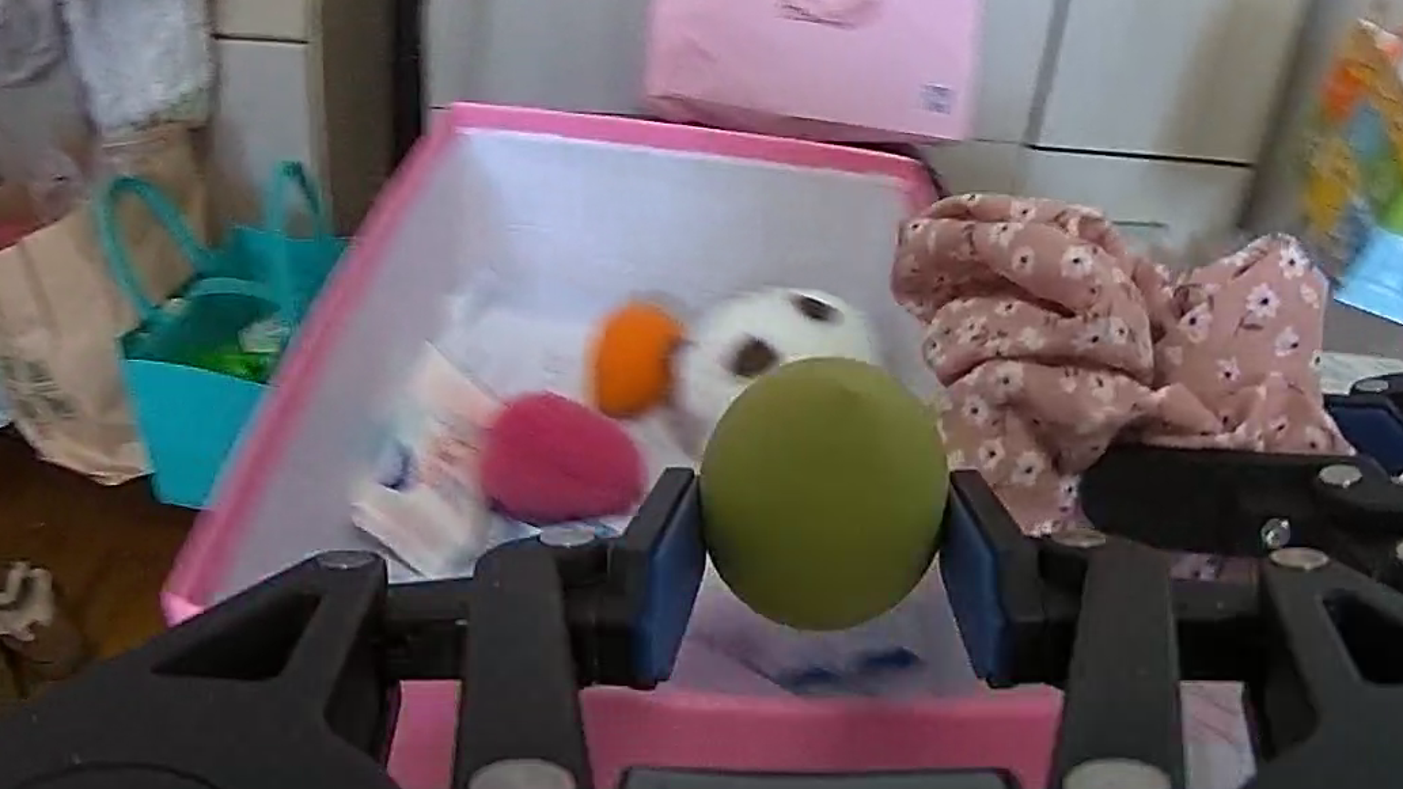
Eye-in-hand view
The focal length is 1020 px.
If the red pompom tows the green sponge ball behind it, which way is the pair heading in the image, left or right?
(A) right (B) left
B
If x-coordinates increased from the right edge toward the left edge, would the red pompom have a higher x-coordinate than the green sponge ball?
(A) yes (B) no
A
